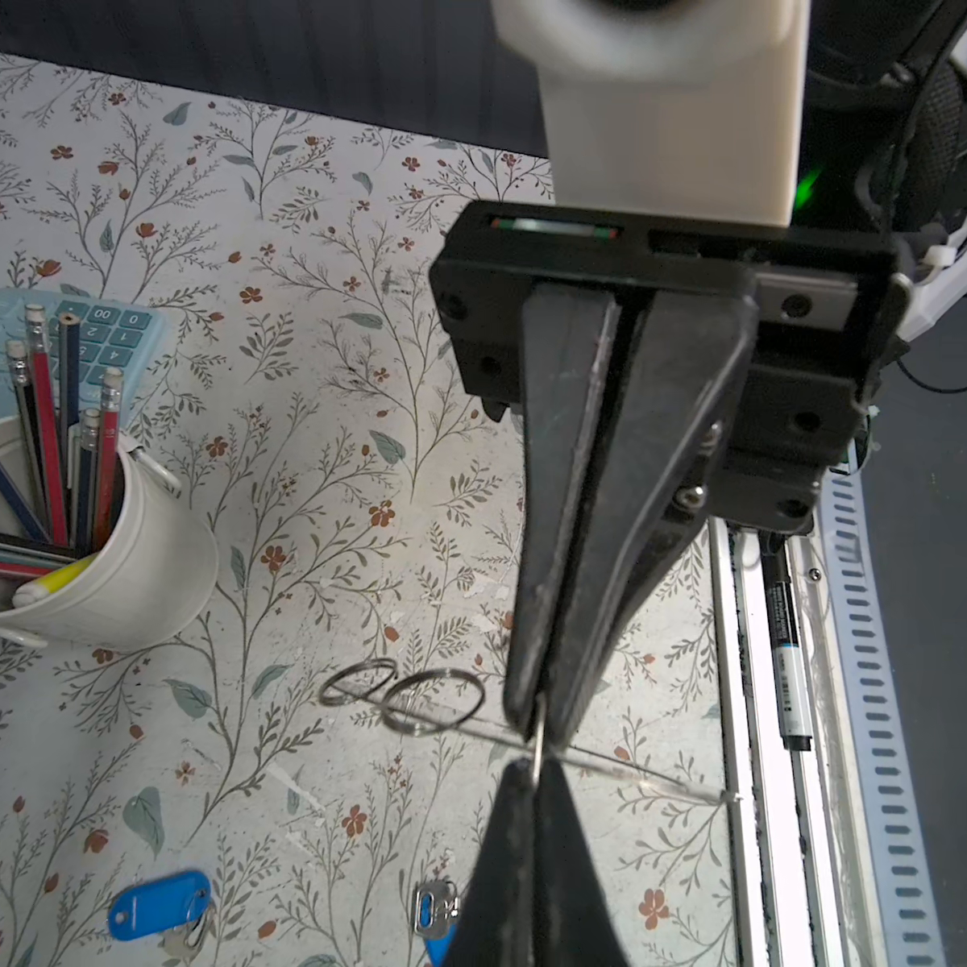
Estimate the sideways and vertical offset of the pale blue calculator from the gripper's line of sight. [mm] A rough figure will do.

left by 290 millimeters; up by 4 millimeters

